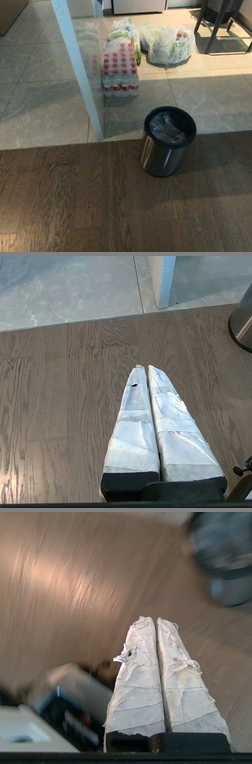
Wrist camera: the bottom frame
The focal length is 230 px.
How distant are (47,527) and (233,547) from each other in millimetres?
971

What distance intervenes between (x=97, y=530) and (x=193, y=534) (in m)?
0.62

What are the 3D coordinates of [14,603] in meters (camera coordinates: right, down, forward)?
(-0.581, -0.179, 1.186)

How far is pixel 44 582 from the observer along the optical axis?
1120mm

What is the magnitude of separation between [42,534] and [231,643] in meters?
1.03

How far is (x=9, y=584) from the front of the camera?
121.7 cm

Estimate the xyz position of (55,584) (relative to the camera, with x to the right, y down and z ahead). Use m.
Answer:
(-0.337, -0.259, 1.091)

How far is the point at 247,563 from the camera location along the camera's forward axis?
501 millimetres

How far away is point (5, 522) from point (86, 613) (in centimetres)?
77.4

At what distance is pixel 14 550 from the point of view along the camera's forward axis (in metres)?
1.22

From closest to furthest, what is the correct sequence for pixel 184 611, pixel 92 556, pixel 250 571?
pixel 250 571 → pixel 184 611 → pixel 92 556

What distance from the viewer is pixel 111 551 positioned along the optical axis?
988 mm

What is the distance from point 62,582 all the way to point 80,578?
0.10m

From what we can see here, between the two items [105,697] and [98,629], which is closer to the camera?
[105,697]

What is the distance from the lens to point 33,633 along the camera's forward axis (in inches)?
43.95

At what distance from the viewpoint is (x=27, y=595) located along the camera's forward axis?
3.786 feet

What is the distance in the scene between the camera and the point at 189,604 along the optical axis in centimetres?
83.4

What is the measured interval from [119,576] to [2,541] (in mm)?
774

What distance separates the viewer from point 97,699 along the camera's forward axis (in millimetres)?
676

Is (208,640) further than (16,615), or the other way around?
(16,615)

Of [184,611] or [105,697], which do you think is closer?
[105,697]

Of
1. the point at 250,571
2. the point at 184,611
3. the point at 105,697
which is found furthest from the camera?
the point at 184,611

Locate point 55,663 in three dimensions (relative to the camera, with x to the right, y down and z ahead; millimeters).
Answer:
(-320, 119, 1040)
